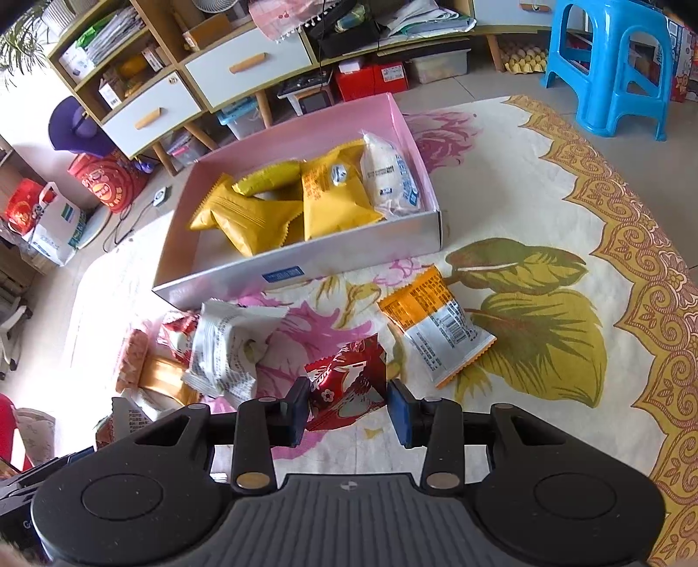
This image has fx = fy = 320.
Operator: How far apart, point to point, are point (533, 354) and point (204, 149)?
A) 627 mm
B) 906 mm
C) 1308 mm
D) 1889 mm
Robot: C) 1308 mm
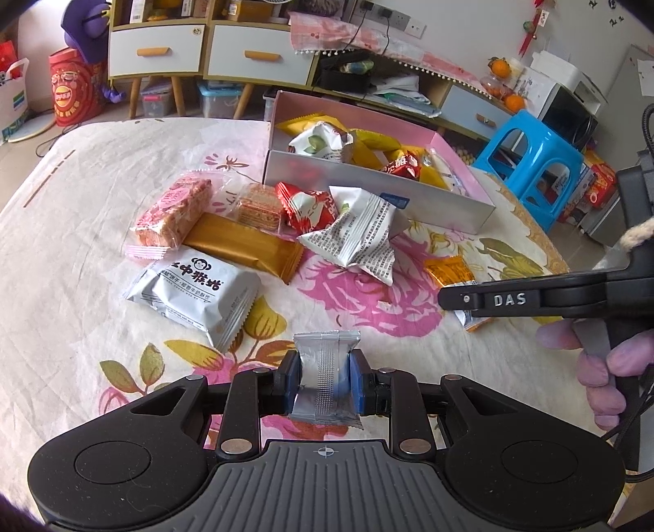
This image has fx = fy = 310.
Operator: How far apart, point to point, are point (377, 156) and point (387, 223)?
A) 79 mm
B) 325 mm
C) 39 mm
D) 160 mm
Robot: D) 160 mm
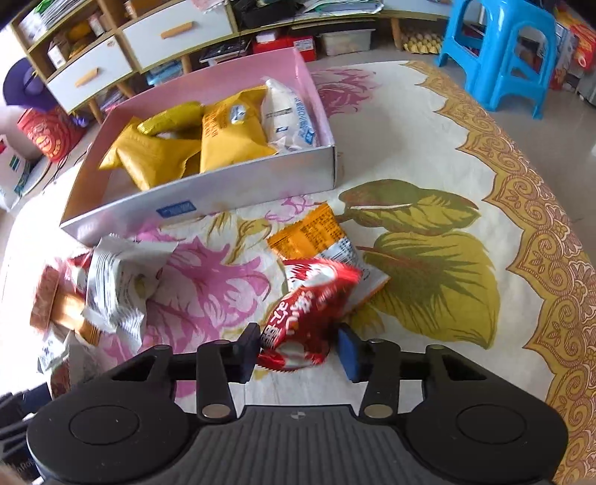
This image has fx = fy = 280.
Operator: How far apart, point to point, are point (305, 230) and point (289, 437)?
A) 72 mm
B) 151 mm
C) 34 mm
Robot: B) 151 mm
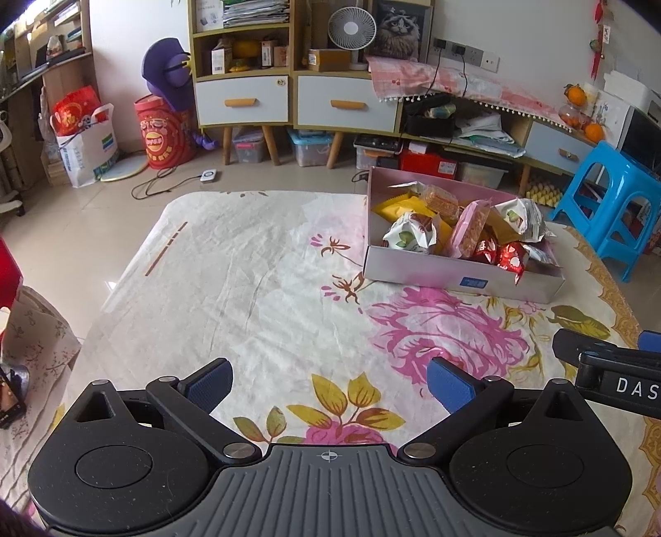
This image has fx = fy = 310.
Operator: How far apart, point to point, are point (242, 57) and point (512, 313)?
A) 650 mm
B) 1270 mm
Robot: B) 1270 mm
